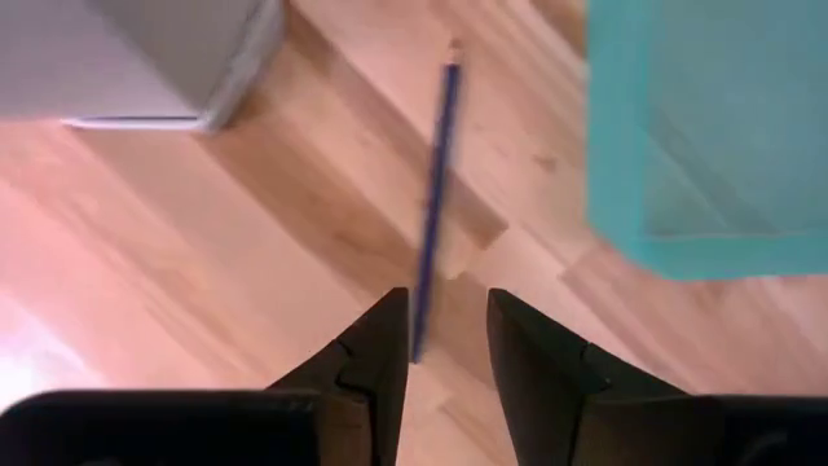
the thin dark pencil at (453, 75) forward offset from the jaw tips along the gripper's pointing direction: 13.9 centimetres.
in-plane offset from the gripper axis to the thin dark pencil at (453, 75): 0.9 centimetres right / 6.0 centimetres up.
